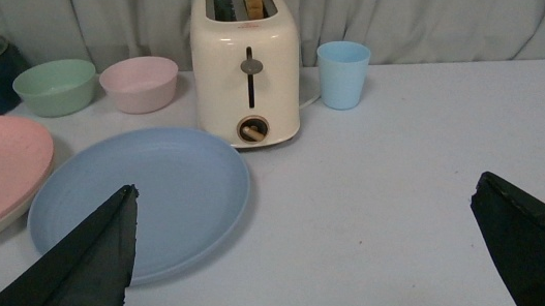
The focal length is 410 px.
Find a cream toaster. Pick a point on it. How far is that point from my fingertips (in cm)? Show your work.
Where the fingertips would meet: at (287, 187), depth ~ 10.0 cm
Cream toaster: at (246, 59), depth ~ 46.6 cm
Ahead = object depth - fingertip depth = 46.6 - 10.0 = 36.6 cm
Right of the fingertips ~ -1.7 cm
Down from the fingertips ~ -6.3 cm
Total distance = sqrt(ahead**2 + right**2 + down**2) = sqrt(36.6**2 + (-1.7)**2 + (-6.3)**2) = 37.2 cm
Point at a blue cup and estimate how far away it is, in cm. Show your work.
Location: (340, 97)
Edges: (343, 41), (343, 109)
Size in the image = 109 - 41 = 68 px
True size ~ 10.4 cm
Depth = focal length * true size / size in the image = 410 * 10.4 / 68 = 62.7 cm
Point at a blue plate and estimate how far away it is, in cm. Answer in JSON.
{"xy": [188, 175], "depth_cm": 49.2}
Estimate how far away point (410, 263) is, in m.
0.388
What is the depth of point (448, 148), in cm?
53.5
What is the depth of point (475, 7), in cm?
66.9
